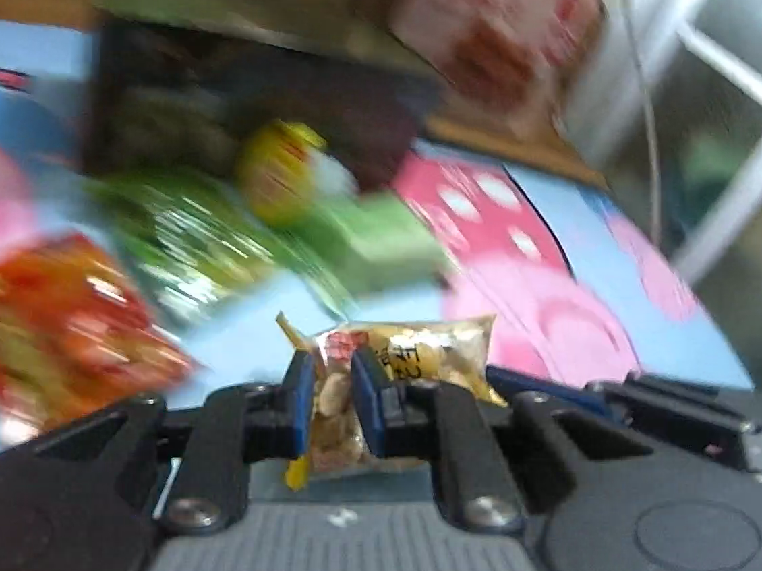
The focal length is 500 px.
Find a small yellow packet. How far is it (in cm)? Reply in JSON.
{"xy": [283, 165], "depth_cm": 23.7}
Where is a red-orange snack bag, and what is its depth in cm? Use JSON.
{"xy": [61, 319], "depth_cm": 14.7}
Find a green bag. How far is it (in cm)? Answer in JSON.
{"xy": [188, 241], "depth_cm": 20.5}
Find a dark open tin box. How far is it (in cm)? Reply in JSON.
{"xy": [193, 100], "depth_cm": 21.9}
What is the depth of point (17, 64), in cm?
27.6
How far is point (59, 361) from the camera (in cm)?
13.7
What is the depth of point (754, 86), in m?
0.453
